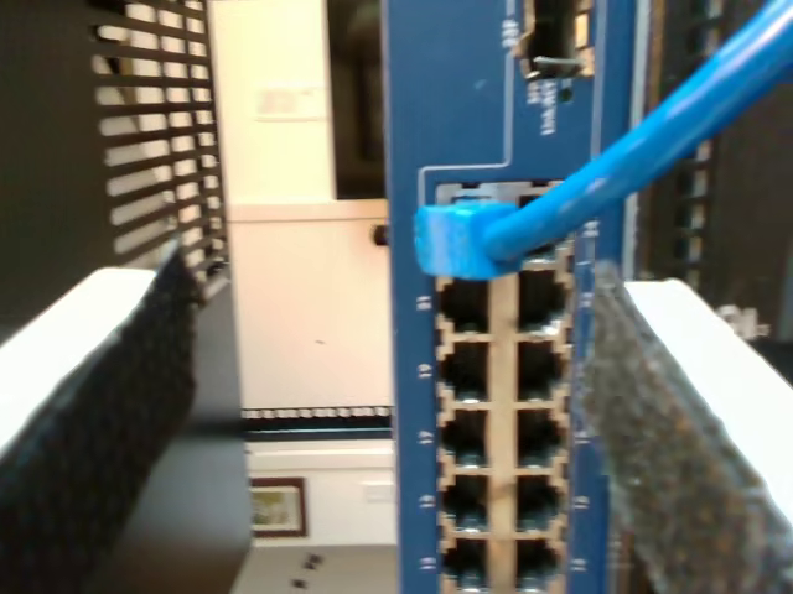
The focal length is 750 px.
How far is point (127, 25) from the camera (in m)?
0.381
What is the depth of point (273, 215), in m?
2.262
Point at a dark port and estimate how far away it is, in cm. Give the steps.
Location: (464, 370)
Opposite edges: (464, 343), (464, 401)
Size in the image = 401 − 343 = 58 px
Actual size ≈ 1.2 cm
Distance = focal length × actual size / size in the image = 750 × 1.2 / 58 = 15.5 cm
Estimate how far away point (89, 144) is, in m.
0.342
